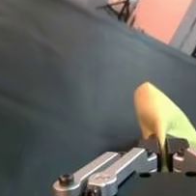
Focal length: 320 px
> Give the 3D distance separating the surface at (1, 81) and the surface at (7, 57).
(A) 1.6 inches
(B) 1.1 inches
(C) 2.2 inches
A
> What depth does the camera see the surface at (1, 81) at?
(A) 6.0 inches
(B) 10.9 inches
B
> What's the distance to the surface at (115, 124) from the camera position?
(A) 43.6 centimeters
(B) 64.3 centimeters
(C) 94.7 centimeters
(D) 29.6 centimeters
D
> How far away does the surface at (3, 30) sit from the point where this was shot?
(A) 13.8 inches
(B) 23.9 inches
A
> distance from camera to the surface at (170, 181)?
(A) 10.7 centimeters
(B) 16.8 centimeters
B
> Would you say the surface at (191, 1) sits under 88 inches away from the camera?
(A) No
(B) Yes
B
